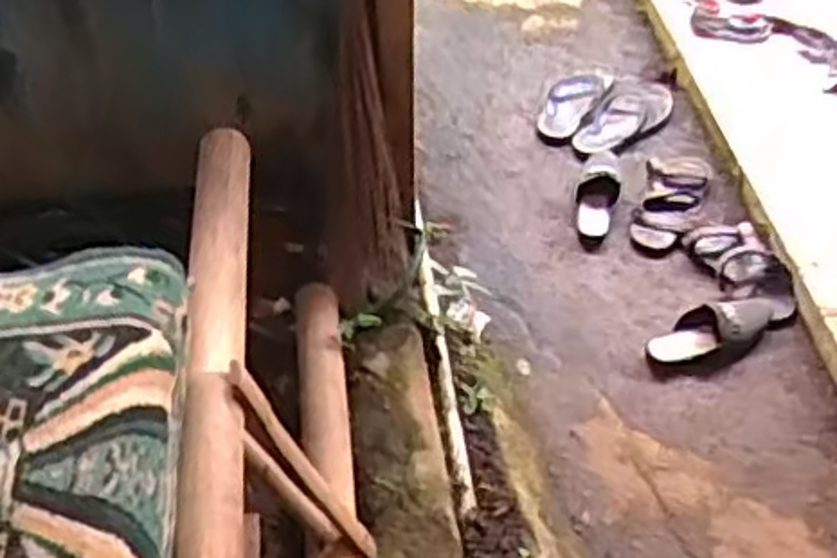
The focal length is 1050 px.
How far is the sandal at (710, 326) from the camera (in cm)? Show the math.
Edges: (645, 347), (795, 310)
True span ≈ 26.9 cm
Apparent span = √((795 - 645)² + (347 - 310)²) = 154 px
Distance from the camera = focal length × true span / apparent span = 1050 × 26.9 / 154 = 183.4 cm
